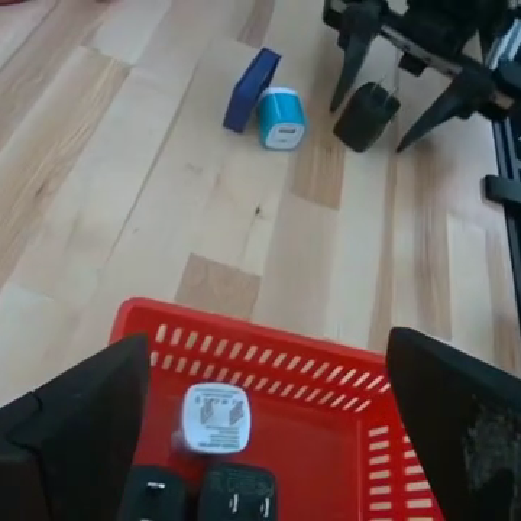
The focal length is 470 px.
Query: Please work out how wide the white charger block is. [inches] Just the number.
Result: 1.2
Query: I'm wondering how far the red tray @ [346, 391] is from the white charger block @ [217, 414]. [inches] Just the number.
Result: 2.8
